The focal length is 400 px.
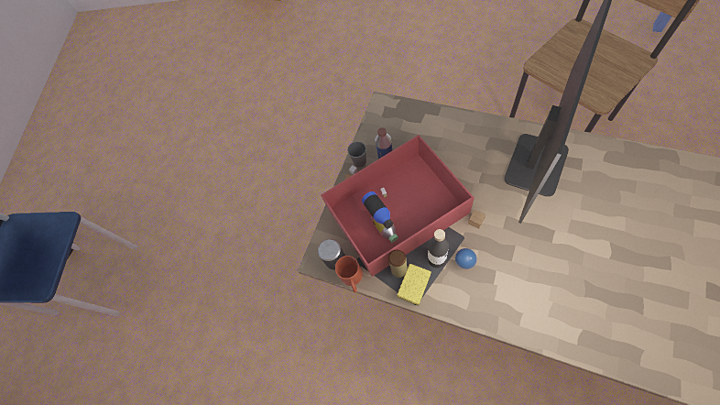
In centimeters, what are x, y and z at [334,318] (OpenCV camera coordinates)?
(-12.5, 57.9, 198.5)

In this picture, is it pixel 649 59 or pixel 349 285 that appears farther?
pixel 649 59

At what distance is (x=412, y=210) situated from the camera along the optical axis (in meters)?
1.402

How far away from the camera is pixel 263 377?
1.910 m

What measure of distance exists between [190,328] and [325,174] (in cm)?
110.8

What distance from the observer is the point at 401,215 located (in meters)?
1.399

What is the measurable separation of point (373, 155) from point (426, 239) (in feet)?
1.304

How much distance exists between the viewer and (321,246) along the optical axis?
1.276 meters

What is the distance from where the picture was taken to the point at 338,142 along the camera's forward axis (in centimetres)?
243.8

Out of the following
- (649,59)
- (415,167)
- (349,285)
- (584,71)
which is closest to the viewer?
(584,71)

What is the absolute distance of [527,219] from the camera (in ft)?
4.376

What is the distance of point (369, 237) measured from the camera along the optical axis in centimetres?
138.1

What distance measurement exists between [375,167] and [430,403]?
3.659ft

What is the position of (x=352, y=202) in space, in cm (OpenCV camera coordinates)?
(-2.8, -0.2, 144.9)

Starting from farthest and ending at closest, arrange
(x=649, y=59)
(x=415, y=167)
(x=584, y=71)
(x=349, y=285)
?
(x=649, y=59) > (x=415, y=167) > (x=349, y=285) > (x=584, y=71)

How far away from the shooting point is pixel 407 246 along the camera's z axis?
1273 mm

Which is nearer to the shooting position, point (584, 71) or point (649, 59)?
point (584, 71)

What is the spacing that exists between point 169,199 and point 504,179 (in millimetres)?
1960

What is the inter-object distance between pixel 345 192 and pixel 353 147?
0.179 m

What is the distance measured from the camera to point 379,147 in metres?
1.407

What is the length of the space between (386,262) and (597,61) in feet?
4.717

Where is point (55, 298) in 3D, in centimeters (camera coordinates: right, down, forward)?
(-137.2, 43.1, 177.9)
